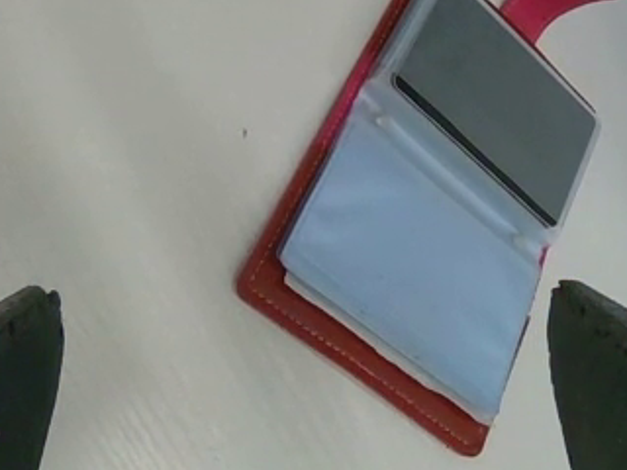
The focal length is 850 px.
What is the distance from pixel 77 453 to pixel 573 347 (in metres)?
0.137

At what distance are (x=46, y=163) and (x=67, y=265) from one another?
0.092ft

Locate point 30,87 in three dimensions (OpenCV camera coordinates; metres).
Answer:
(-0.077, -0.040, 0.228)

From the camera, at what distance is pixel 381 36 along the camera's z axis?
300 mm

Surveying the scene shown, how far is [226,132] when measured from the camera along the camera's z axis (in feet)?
0.849

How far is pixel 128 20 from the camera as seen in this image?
0.247 meters

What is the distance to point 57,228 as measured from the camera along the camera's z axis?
225 millimetres

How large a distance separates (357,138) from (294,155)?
22 millimetres

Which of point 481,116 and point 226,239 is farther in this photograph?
point 481,116

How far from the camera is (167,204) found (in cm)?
24.4

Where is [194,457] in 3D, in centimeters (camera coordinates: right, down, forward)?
(-3.3, 6.1, 23.5)

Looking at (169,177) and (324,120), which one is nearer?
(169,177)

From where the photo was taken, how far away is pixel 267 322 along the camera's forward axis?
255 mm

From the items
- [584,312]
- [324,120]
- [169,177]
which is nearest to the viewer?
[584,312]

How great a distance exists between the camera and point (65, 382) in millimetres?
220

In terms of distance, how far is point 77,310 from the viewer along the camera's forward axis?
0.225 meters

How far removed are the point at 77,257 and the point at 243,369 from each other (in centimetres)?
5.8

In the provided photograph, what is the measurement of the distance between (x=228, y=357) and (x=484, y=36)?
0.503 ft

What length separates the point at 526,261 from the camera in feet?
1.012

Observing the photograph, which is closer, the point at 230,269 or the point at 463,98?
the point at 230,269

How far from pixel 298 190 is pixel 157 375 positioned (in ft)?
0.241

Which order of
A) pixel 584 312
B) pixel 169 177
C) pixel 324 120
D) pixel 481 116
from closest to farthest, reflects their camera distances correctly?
pixel 584 312 < pixel 169 177 < pixel 324 120 < pixel 481 116

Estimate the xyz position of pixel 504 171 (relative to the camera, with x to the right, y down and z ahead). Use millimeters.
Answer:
(68, -23, 304)
